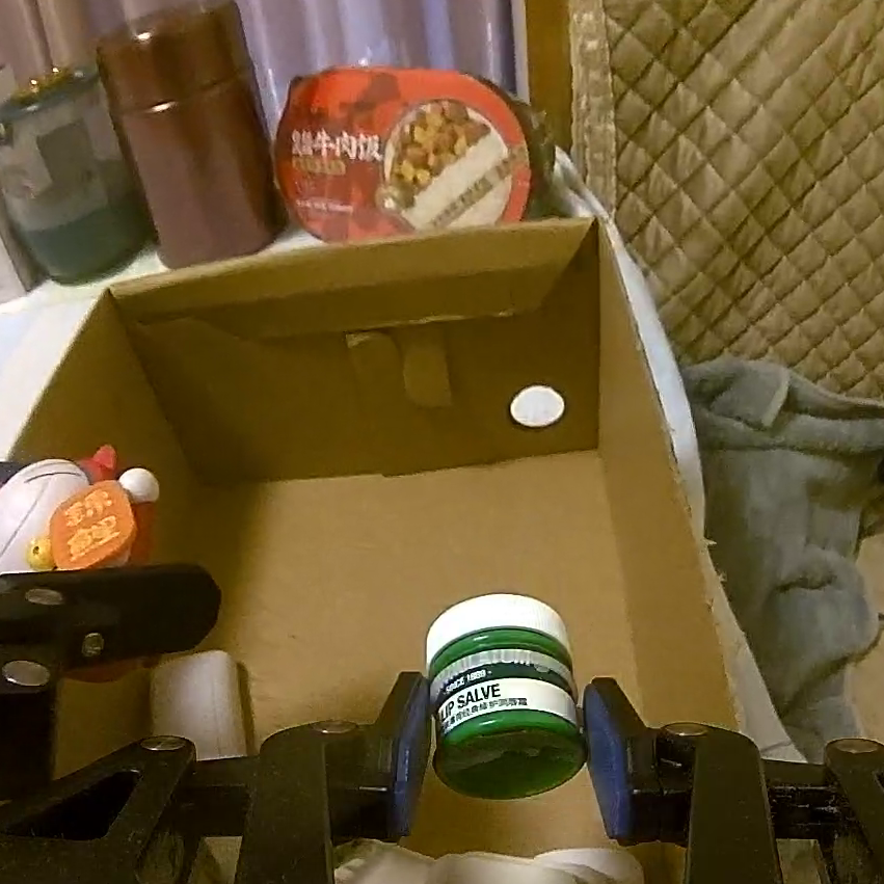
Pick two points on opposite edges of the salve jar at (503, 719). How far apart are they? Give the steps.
Actual size ~ 3.8 cm
Edges: (489, 594), (512, 799)
Size in pixels = sqrt((512 - 489)**2 + (799 - 594)**2) = 206 px
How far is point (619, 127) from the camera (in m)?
0.503
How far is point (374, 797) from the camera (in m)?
0.092
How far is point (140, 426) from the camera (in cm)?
32.0
